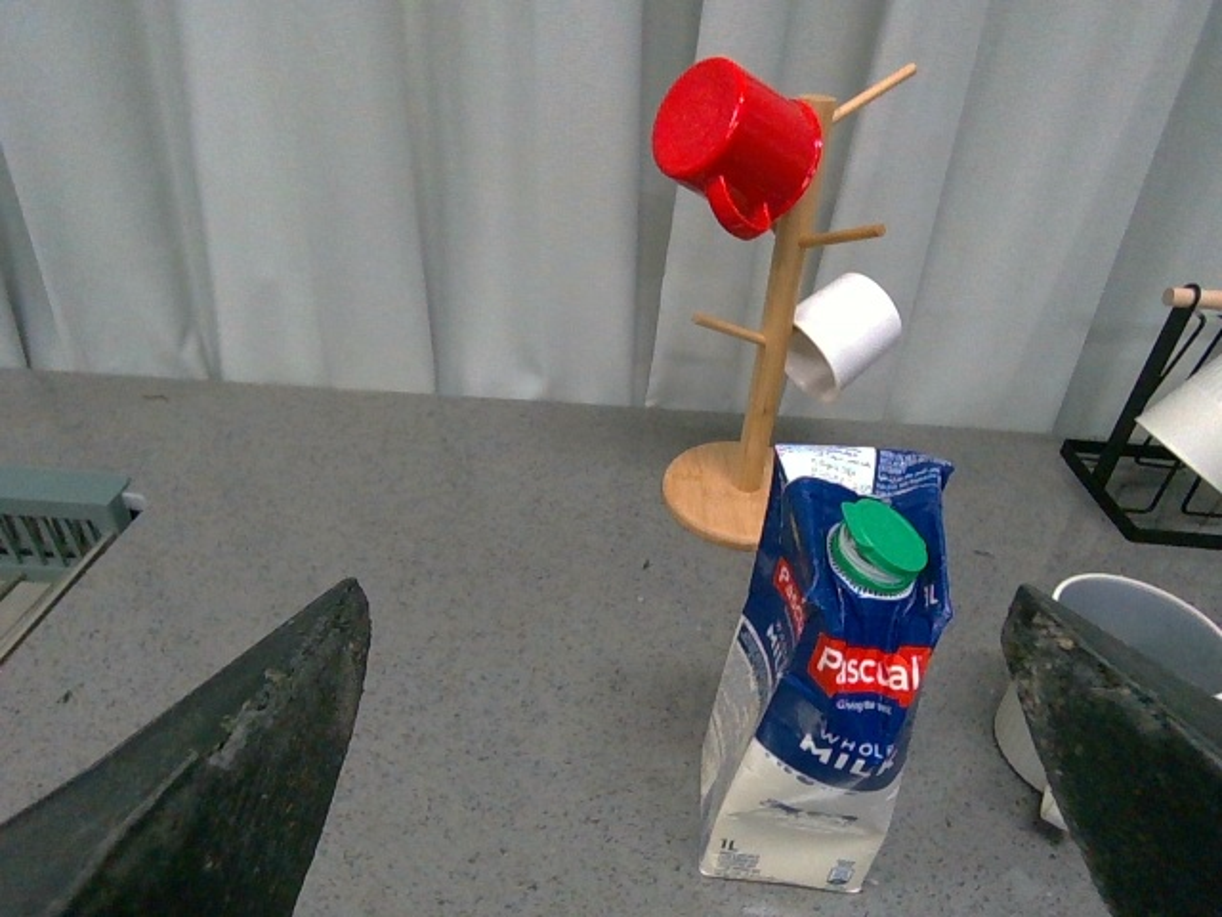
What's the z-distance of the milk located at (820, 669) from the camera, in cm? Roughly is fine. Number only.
25

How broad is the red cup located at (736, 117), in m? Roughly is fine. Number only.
0.09

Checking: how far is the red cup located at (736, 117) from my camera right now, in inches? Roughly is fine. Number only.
15

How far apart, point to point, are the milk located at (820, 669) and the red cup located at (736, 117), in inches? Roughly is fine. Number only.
11

